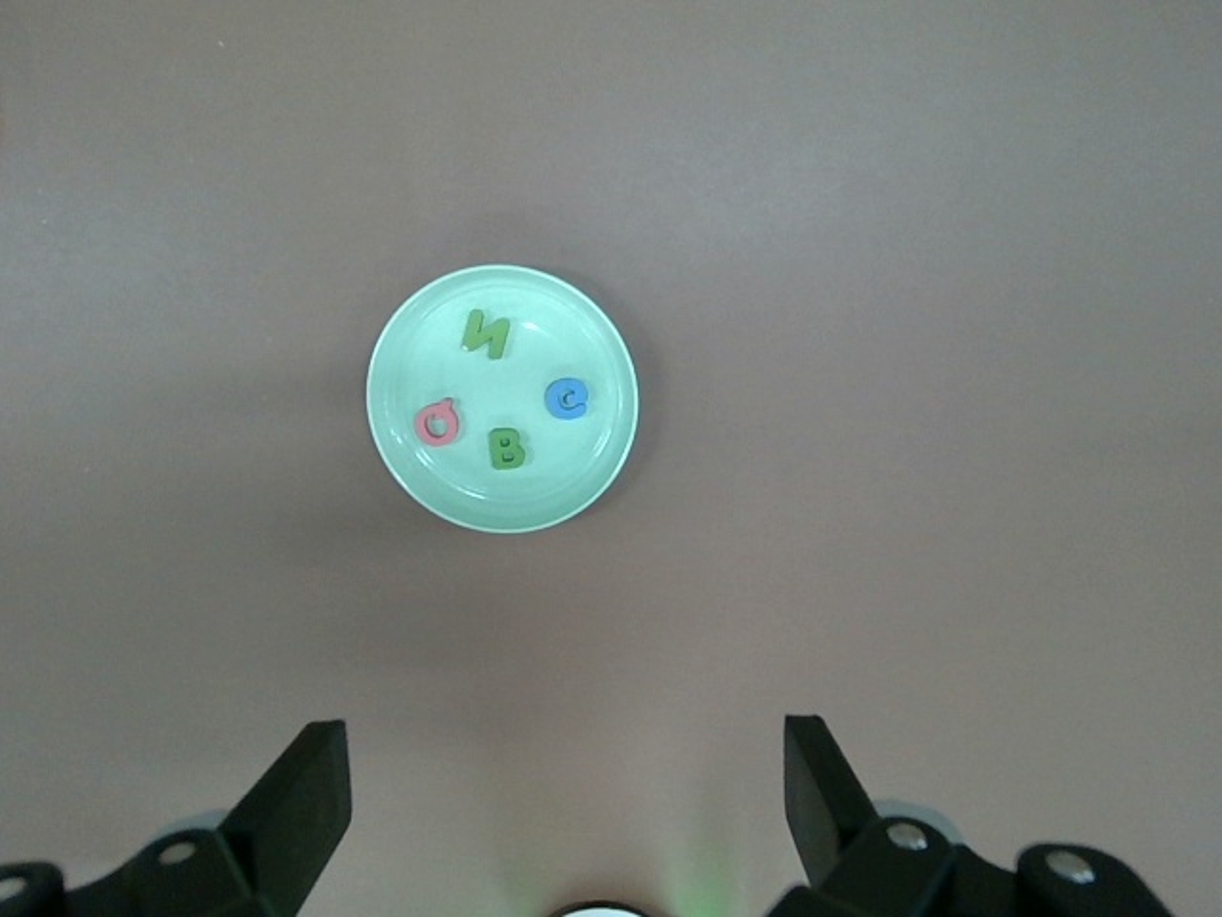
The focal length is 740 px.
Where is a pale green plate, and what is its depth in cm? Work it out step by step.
Position in the image: (499, 348)
Edge pixels: (367, 399), (636, 399)
Size in pixels = 636 - 367 = 269 px
Real size ≈ 19.8 cm
Distance = focal length · real size / size in pixels = 740 · 19.8 / 269 = 54.5 cm
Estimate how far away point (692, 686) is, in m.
0.627
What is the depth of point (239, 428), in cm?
57.1
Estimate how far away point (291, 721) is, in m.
0.638
